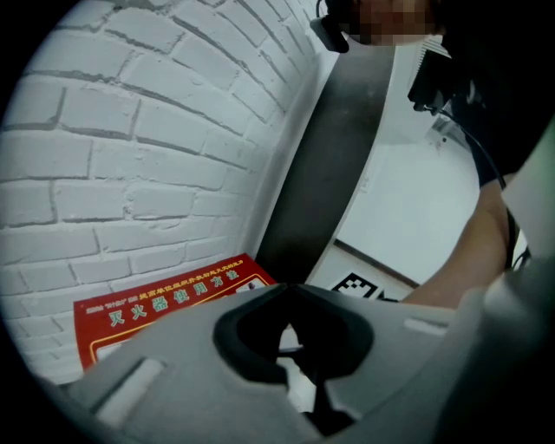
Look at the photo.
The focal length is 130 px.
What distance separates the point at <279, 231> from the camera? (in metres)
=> 0.41 metres.
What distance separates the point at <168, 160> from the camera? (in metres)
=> 0.16 metres.
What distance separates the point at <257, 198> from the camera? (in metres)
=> 0.38 metres.
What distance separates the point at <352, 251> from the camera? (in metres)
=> 2.23 metres.
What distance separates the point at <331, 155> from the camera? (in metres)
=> 0.32 metres.
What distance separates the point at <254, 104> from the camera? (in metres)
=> 0.22 metres.
